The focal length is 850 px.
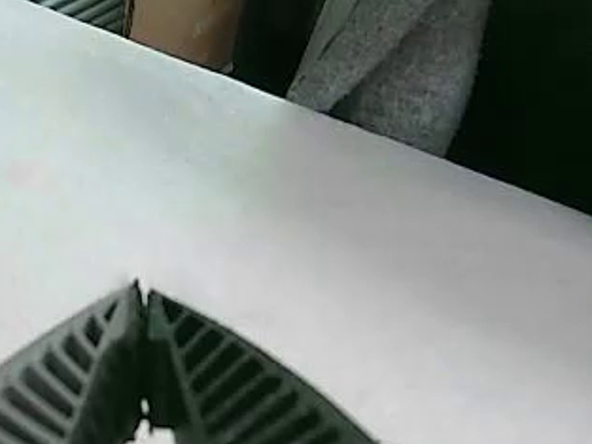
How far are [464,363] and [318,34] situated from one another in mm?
212

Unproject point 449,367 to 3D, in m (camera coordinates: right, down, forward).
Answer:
(0.058, 0.056, 0.348)

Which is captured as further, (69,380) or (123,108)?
(123,108)

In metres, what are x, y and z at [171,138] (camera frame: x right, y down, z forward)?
(-0.063, -0.042, 0.431)

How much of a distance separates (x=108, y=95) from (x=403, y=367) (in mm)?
217

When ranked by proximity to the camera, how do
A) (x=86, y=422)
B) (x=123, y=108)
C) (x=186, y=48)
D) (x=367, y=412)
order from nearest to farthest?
1. (x=86, y=422)
2. (x=367, y=412)
3. (x=123, y=108)
4. (x=186, y=48)

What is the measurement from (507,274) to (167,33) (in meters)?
0.971

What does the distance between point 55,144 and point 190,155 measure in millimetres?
67

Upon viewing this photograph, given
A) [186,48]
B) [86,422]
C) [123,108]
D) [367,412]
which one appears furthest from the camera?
[186,48]

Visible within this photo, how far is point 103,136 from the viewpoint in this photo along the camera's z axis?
0.416 m

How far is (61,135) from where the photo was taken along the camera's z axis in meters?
0.406

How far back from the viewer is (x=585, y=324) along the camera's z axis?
0.396 m

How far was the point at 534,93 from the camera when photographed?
0.504 metres

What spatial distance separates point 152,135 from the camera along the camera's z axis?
42.8 centimetres

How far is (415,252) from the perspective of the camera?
0.405 metres

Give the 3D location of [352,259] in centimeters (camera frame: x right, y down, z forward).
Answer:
(2.5, 1.6, 38.8)

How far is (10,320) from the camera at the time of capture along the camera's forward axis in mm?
301

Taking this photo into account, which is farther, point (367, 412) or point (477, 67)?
point (477, 67)

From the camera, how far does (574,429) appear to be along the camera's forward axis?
339mm

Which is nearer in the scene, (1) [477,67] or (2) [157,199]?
(2) [157,199]

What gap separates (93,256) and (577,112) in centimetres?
29.3

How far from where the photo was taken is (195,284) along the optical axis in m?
0.344

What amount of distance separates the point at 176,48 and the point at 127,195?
1.003 metres
